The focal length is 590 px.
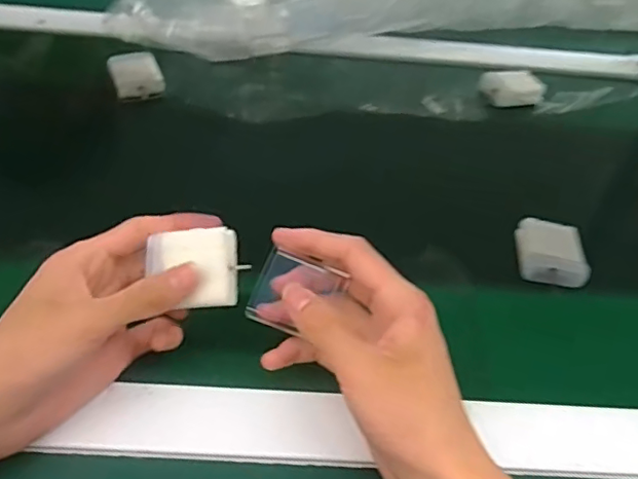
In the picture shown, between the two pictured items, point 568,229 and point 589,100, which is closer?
point 568,229

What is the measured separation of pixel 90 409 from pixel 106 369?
0.074 feet

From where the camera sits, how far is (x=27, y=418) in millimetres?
284

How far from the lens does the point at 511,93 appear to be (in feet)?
1.880

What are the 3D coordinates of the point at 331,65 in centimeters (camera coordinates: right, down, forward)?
(1.4, -19.5, 66.2)

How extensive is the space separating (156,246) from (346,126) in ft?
2.625

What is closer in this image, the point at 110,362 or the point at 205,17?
the point at 110,362

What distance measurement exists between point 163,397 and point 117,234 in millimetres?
95

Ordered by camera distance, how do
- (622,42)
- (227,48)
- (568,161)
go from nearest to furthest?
(227,48) < (622,42) < (568,161)

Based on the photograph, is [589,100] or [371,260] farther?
[589,100]

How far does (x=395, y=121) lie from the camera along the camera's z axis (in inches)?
40.93

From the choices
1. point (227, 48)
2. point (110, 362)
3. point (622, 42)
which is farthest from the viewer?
point (622, 42)

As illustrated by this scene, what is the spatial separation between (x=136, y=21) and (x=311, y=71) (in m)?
0.195

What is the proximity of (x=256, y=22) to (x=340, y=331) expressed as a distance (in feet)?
1.369

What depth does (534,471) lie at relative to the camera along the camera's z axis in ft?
1.071

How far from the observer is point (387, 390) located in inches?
10.59

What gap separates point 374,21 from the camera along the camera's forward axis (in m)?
0.608

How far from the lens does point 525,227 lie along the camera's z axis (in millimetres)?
437

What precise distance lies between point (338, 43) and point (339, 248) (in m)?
0.365

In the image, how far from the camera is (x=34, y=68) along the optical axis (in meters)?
0.893

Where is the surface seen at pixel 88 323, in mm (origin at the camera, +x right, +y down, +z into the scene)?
(-112, 41, 287)

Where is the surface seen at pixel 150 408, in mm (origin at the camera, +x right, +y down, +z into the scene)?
(-94, 94, 330)

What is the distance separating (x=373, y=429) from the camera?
10.68 inches
